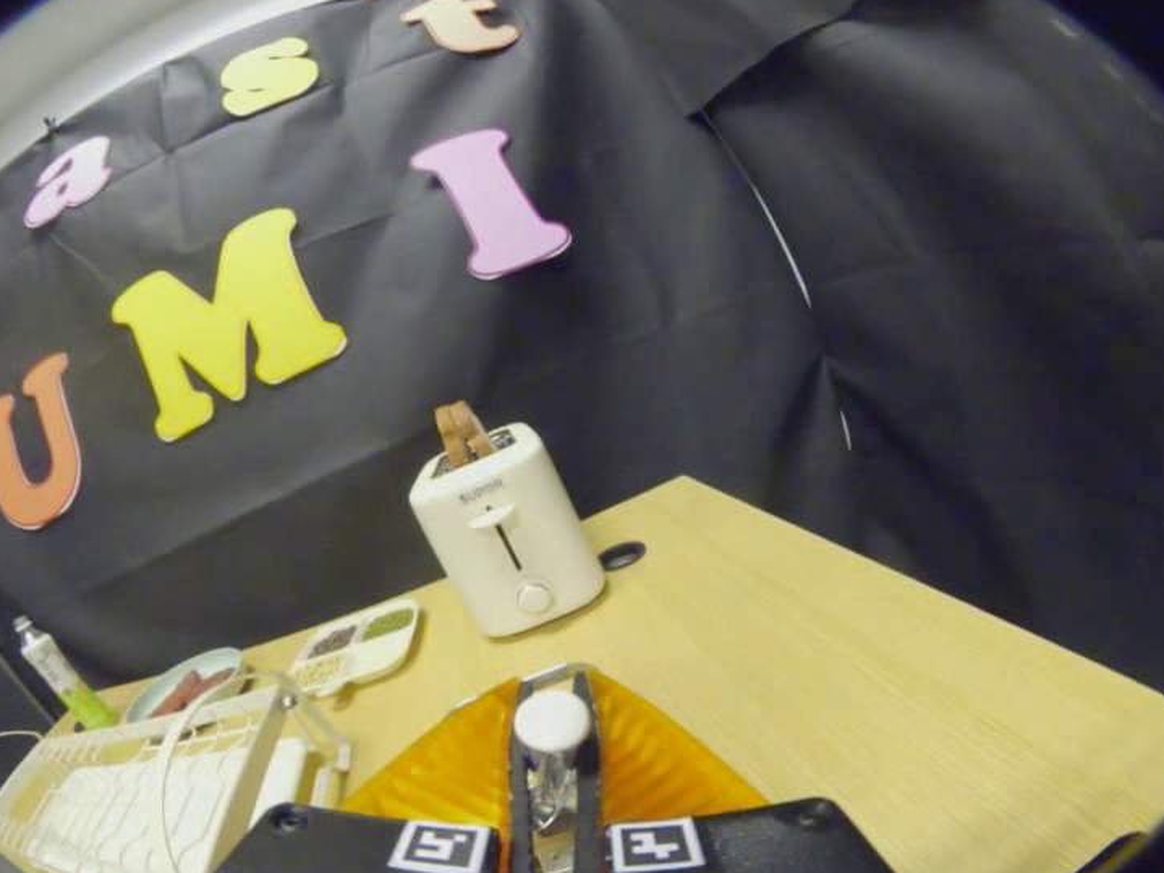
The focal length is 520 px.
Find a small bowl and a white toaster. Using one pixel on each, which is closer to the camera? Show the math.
Small bowl: at (220, 660), depth ~ 55.5 cm
White toaster: at (494, 509), depth ~ 38.9 cm
Comparison: 38.9 < 55.5
Closer: white toaster
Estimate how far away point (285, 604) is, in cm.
69.0
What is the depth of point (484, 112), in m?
0.682
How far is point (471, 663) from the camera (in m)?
0.398
